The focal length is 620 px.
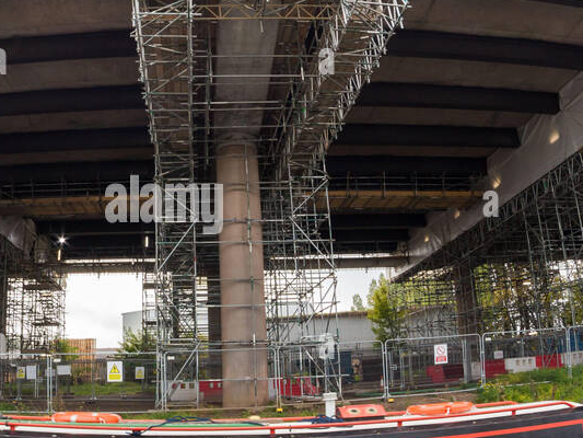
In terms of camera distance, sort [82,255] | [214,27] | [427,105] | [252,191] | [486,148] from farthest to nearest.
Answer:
1. [82,255]
2. [486,148]
3. [427,105]
4. [252,191]
5. [214,27]

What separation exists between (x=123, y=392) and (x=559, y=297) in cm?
2486

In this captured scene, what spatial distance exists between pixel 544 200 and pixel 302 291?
12.0 metres

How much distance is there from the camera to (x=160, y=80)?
590 inches

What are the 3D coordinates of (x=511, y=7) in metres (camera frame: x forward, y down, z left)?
(18.48, -5.59, -5.59)

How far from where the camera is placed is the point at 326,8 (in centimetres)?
1471

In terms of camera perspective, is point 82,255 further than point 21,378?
Yes

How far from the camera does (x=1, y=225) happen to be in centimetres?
2508

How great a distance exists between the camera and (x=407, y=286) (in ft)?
149

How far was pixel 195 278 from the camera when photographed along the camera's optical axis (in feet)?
60.6

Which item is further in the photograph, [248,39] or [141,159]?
[141,159]

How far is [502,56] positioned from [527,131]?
6.61 meters

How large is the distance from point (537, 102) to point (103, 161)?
1597 cm

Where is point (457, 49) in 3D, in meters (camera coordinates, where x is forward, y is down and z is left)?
(19.27, -4.75, -4.47)

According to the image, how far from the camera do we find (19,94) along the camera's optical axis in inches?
737

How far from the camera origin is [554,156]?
2389 centimetres

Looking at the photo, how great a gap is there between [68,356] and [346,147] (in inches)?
518

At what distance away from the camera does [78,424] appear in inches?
252

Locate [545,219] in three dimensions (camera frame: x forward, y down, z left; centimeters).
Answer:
(3057, 14, -1087)

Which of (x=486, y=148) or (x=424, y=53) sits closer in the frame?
(x=424, y=53)

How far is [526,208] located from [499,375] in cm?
868

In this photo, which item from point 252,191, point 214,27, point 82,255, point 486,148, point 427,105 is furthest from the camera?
point 82,255

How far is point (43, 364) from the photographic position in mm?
21774
